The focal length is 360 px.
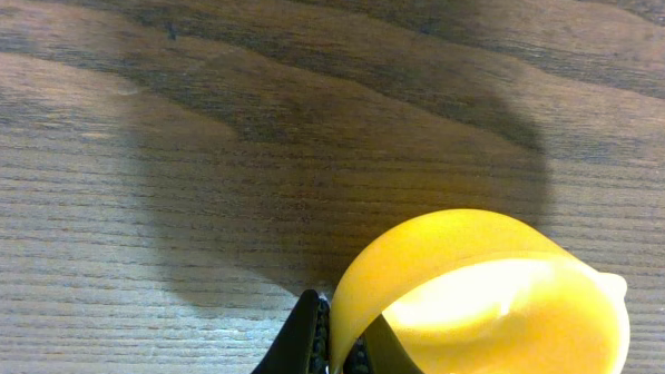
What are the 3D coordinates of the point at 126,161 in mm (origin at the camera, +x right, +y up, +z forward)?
(-48, 6, 84)

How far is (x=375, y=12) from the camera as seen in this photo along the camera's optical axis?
78mm

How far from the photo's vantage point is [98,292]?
9.5 centimetres

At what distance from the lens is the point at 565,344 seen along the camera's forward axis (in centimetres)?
9.8

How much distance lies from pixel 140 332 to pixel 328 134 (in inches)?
2.96

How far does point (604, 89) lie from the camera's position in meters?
0.088

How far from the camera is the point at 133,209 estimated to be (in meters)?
0.088

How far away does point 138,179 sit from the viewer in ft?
0.282

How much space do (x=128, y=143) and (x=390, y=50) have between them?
0.063 m

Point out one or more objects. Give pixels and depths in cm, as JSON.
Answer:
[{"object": "scoop", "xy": [499, 304], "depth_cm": 10.3}]

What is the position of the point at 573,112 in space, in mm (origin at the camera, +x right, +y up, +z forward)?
(61, 19, 90)

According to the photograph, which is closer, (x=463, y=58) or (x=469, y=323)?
(x=463, y=58)

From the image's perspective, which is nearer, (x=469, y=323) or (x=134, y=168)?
(x=134, y=168)

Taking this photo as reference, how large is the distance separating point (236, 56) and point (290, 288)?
0.061 m

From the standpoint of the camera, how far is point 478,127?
0.089m

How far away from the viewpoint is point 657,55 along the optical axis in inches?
3.41

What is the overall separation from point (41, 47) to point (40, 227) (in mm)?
42
